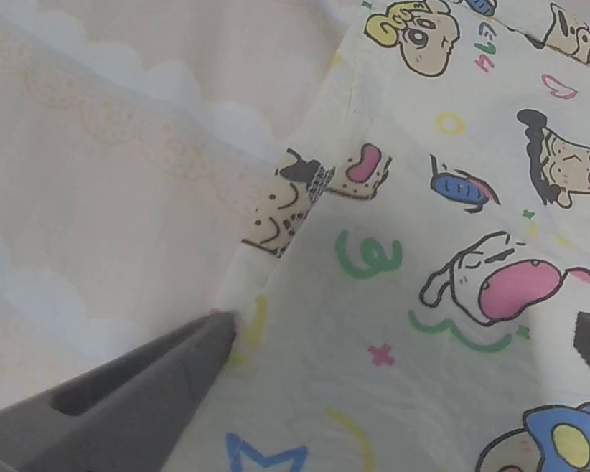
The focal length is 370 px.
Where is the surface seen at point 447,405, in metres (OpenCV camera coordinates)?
(0.038, 0.047, 0.094)

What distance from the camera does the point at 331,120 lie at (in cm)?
12.2

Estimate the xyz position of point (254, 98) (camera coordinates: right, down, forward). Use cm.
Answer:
(-1.5, -4.6, 12.5)

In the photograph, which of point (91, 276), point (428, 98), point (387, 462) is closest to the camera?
point (387, 462)

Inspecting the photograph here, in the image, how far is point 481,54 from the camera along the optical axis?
139 mm

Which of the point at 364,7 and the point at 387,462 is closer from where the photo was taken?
the point at 387,462

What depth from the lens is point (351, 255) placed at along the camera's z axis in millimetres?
112

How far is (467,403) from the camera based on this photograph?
94mm

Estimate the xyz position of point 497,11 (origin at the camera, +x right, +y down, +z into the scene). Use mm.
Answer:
(96, -108, 140)

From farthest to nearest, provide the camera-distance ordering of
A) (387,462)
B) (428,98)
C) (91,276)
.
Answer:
(428,98), (91,276), (387,462)

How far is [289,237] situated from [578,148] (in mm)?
137

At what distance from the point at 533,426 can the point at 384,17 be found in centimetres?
15.9

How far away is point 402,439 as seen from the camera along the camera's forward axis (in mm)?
90

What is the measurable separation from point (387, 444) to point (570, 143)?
14.6 cm

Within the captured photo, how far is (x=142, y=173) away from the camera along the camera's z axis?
0.117 meters

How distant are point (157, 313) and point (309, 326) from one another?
0.043 meters

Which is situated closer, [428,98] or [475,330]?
[475,330]

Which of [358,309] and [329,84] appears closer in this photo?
[358,309]

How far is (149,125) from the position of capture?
0.394 ft

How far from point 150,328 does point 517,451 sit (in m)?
0.105

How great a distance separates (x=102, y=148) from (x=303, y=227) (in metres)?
0.070

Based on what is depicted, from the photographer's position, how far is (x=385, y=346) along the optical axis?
100mm

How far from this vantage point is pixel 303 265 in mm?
108
